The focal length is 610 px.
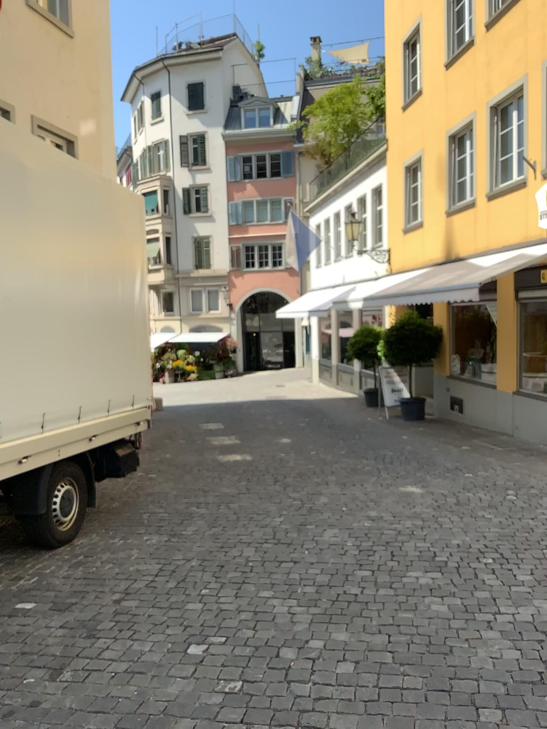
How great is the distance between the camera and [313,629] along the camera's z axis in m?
3.20

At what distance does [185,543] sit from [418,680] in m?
2.52

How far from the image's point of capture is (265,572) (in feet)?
13.4

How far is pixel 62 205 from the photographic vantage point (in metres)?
4.89

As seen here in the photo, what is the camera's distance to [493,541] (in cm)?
458

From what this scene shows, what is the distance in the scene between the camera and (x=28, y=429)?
14.3 ft

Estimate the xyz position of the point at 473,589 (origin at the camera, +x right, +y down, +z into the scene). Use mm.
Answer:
(1184, 1356, 3660)

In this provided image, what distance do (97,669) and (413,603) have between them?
1727 millimetres

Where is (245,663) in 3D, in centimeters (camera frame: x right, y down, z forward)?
(-14, 141, 288)

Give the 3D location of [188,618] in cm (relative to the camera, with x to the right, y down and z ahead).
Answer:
(-48, 143, 342)

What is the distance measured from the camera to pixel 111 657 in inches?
119

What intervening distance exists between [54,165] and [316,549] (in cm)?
355

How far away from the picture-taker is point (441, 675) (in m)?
2.70

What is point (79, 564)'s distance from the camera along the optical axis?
4438 mm

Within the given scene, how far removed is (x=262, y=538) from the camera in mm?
4836
